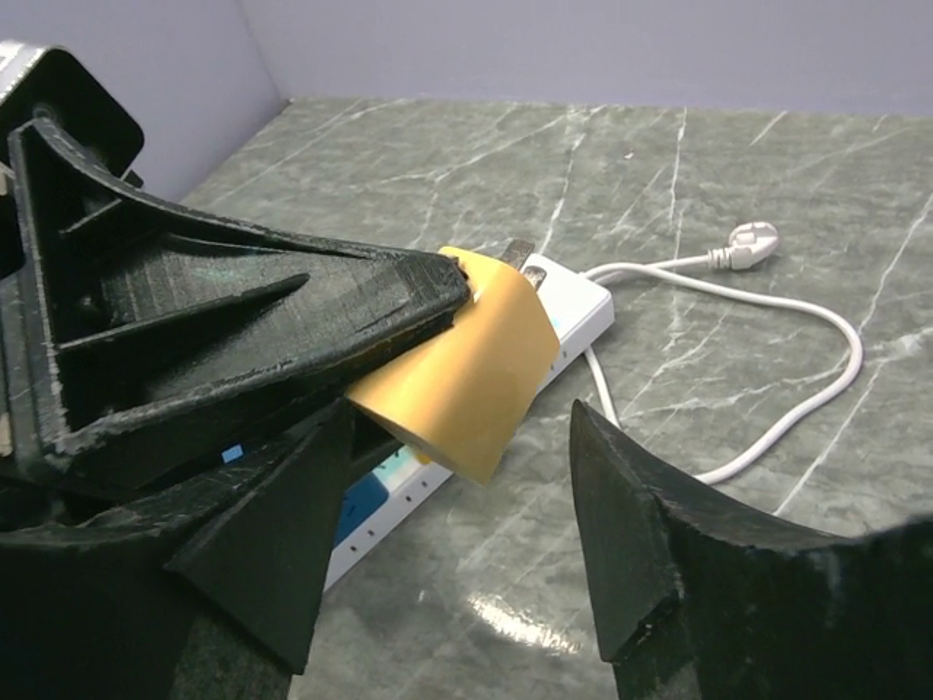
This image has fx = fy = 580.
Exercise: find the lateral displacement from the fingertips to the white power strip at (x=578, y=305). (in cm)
Right: 7.2 centimetres
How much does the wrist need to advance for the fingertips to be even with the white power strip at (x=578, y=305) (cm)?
19.2 centimetres
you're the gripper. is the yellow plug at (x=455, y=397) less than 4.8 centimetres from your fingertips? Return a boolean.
True
